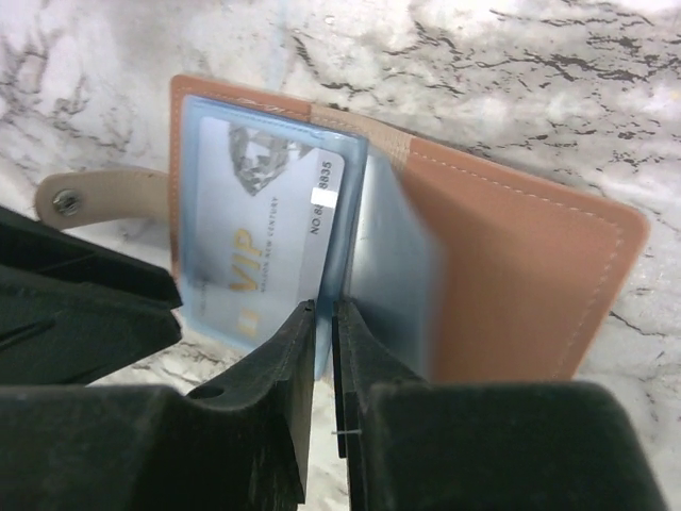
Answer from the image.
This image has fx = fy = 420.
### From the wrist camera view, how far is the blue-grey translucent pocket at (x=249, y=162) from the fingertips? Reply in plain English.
Straight-line range from the fingertips to the blue-grey translucent pocket at (x=249, y=162): 5.9 cm.

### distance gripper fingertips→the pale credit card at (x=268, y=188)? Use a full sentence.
From the end effector fingertips to the pale credit card at (x=268, y=188) it is 4.8 cm.

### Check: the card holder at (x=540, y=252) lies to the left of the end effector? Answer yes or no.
no

